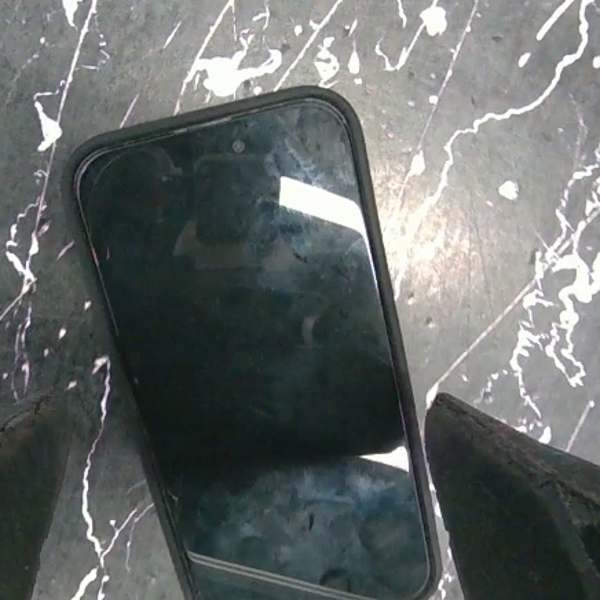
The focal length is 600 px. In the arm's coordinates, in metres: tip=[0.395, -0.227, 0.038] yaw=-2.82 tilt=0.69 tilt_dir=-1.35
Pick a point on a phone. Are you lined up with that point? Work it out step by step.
Phone: at (223, 205)
Where the gripper would land, going straight down: (243, 396)
Error right in the image ~ -0.005 m
Error up in the image ~ 0.050 m
Image right, in the arm's axes = (cos(yaw), sin(yaw)) = (cos(-2.82), sin(-2.82)) = (-0.949, -0.316)
Image up, in the arm's axes = (-sin(yaw), cos(yaw)) = (0.316, -0.949)
Move = error right * image right + error up * image up = -0.005 * (-0.949, -0.316) + 0.050 * (0.316, -0.949) = (0.021, -0.046) m
New position = tip + move = (0.395, -0.227) + (0.021, -0.046) = (0.416, -0.273) m
Length of the move = sqrt(0.021**2 + (-0.046)**2) = 0.051 m
Lined up (within 0.02 m)? 0.051 >= 0.02, so no
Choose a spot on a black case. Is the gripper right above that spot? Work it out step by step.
Black case: at (138, 134)
Where the gripper would land, going straight down: (243, 396)
Error right in the image ~ -0.026 m
Error up in the image ~ 0.067 m
Image right, in the arm's axes = (cos(yaw), sin(yaw)) = (cos(-2.82), sin(-2.82)) = (-0.949, -0.316)
Image up, in the arm's axes = (-sin(yaw), cos(yaw)) = (0.316, -0.949)
Move = error right * image right + error up * image up = -0.026 * (-0.949, -0.316) + 0.067 * (0.316, -0.949) = (0.046, -0.055) m
New position = tip + move = (0.395, -0.227) + (0.046, -0.055) = (0.441, -0.282) m
Length of the move = sqrt(0.046**2 + (-0.055)**2) = 0.072 m
Lined up (within 0.02 m)? 0.072 >= 0.02, so no
